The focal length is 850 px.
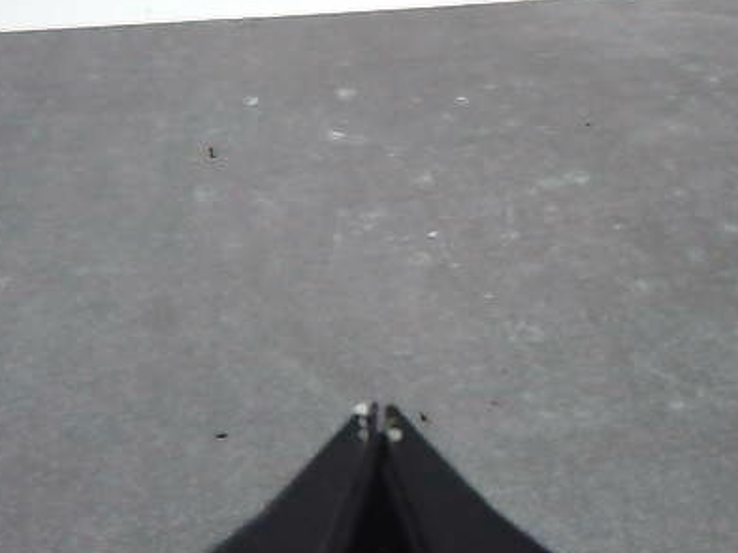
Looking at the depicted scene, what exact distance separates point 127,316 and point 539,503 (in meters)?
0.193

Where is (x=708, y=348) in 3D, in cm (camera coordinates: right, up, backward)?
(13.8, -2.9, -34.6)

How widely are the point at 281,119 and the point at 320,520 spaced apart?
47.9 cm

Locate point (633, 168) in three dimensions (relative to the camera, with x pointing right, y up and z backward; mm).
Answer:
(152, 62, -488)

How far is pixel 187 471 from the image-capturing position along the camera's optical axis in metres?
0.294

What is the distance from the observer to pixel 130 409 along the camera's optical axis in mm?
322

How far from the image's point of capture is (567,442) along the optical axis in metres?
0.303

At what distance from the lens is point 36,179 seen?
482 mm

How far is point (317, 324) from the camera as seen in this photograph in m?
0.364

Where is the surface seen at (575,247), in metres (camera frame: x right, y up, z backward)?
(0.101, 0.014, -0.416)

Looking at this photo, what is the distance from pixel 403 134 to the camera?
0.531 meters

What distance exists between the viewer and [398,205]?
45.4 centimetres

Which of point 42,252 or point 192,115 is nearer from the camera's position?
point 42,252

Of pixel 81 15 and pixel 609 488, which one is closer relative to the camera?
pixel 609 488

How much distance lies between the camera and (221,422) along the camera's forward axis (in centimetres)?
31.5

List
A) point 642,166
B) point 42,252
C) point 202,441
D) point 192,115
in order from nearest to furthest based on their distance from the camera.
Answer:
point 202,441 → point 42,252 → point 642,166 → point 192,115

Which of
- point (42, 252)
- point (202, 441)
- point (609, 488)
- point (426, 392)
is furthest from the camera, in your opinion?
point (42, 252)

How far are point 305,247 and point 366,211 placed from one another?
46 millimetres

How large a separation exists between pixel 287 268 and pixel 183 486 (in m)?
0.137

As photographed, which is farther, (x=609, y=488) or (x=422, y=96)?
(x=422, y=96)

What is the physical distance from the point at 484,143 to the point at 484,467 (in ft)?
0.885

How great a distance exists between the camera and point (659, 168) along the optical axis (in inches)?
19.20

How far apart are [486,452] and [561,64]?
0.411 m
